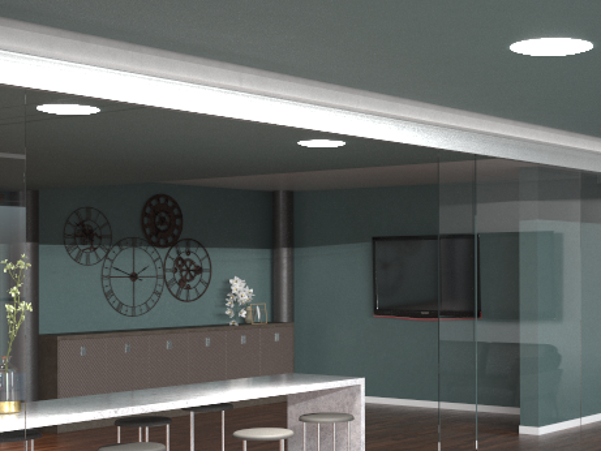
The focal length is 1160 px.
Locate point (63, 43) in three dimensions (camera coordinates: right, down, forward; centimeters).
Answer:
(-65, -51, 336)

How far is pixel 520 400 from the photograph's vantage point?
5327 millimetres

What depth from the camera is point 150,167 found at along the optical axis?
7639mm

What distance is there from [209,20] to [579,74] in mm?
1405

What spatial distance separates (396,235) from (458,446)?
683cm

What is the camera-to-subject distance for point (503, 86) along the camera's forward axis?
164 inches

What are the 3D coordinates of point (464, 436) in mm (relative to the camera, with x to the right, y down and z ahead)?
(715, 920, 4983)

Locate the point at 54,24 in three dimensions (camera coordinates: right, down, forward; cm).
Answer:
(-66, -54, 325)

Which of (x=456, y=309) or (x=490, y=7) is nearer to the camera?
(x=490, y=7)

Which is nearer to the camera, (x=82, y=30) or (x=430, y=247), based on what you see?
(x=82, y=30)

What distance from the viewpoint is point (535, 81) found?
4.05 metres

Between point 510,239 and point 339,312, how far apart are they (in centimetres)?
697

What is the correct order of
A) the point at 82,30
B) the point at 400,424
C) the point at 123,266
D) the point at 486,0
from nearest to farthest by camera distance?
1. the point at 486,0
2. the point at 82,30
3. the point at 400,424
4. the point at 123,266

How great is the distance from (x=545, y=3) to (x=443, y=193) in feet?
6.85

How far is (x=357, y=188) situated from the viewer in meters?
12.1

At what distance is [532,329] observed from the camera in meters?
5.42

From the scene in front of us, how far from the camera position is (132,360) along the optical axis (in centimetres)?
1065

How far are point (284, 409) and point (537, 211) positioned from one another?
6334mm

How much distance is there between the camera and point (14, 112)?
3.35 metres

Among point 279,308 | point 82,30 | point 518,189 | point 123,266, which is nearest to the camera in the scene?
point 82,30

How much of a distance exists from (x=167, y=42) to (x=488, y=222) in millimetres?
2142

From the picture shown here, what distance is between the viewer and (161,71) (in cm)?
362

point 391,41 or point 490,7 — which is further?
point 391,41
